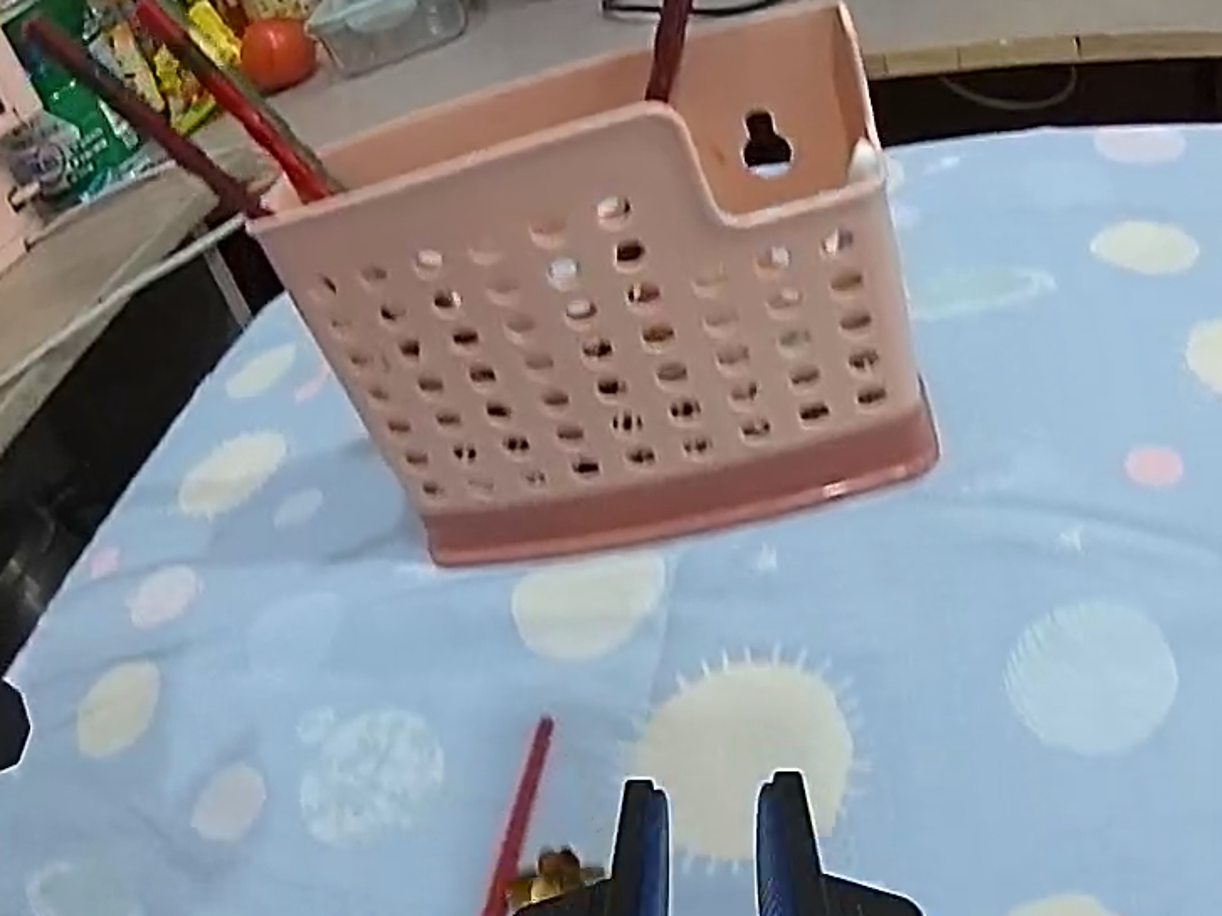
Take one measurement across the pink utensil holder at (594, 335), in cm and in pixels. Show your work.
Real size ≈ 15.9 cm
Edge pixels: (541, 75), (661, 537)
Apparent size = sqrt((661 - 541)^2 + (537 - 75)^2) = 477 px
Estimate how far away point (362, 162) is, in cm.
32.2
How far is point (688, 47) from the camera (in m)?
0.30
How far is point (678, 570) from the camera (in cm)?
33.8
